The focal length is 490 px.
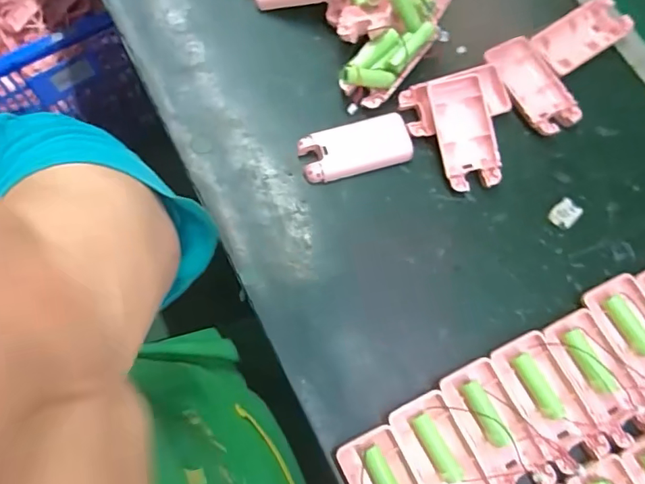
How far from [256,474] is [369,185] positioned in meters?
0.252

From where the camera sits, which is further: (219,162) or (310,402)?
(219,162)

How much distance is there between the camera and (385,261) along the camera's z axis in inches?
15.95

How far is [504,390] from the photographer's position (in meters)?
0.376

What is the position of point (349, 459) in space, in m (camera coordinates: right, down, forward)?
(0.019, 0.155, 0.354)

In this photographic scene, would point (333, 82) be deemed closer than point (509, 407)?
No

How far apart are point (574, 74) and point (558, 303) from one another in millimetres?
208

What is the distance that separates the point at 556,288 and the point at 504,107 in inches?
6.39

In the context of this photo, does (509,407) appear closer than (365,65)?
Yes

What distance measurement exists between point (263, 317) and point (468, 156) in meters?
0.219

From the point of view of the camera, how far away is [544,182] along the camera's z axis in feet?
1.449

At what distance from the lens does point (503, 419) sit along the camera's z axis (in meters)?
0.372

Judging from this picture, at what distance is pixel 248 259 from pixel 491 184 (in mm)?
212

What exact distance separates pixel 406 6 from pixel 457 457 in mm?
360

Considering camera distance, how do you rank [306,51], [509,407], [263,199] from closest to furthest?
[509,407], [263,199], [306,51]

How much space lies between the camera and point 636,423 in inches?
15.14

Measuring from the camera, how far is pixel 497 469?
0.365 meters

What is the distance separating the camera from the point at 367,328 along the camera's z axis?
38.9 cm

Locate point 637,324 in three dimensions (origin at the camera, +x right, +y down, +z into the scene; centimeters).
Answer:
(24.0, 6.3, 39.8)

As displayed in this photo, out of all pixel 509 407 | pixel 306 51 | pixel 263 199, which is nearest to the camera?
pixel 509 407

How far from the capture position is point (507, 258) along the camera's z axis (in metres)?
0.417

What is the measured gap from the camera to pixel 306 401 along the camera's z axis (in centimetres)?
37.5

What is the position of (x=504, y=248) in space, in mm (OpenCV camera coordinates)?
(149, 5, 419)
